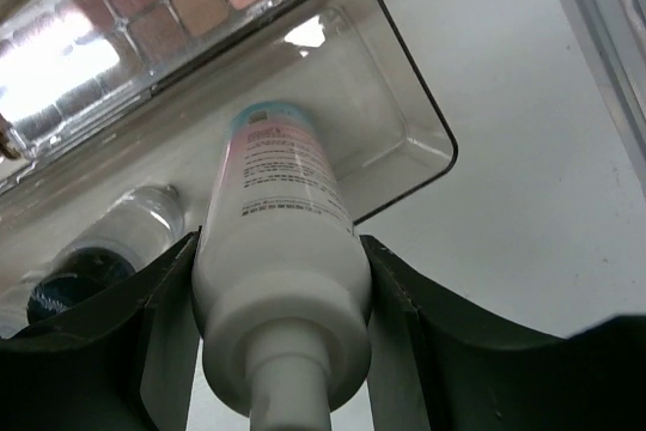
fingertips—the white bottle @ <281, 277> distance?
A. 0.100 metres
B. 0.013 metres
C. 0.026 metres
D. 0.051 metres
D.
